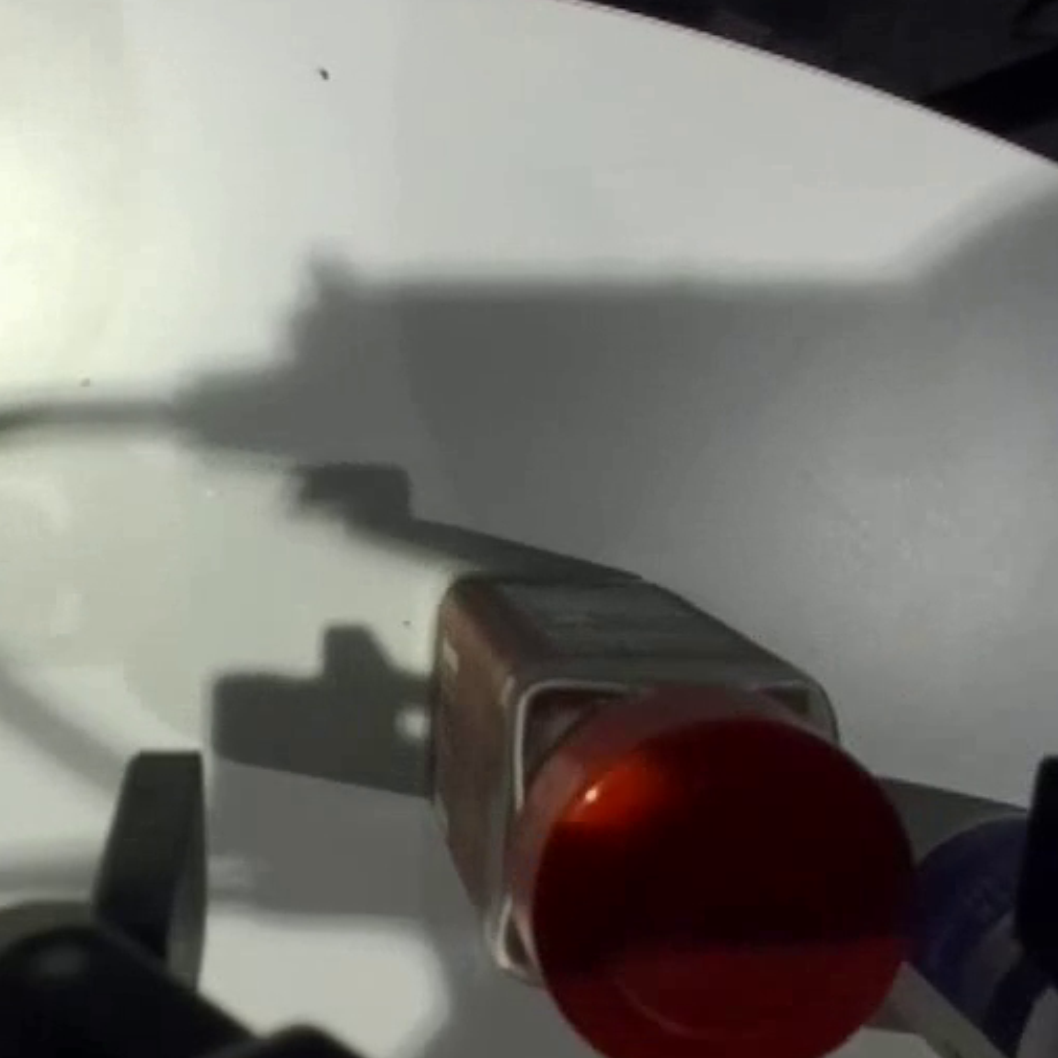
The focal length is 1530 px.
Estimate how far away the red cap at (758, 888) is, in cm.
17.0
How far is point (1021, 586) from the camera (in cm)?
27.6
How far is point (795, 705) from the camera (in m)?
0.194
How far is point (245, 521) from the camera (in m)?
0.268
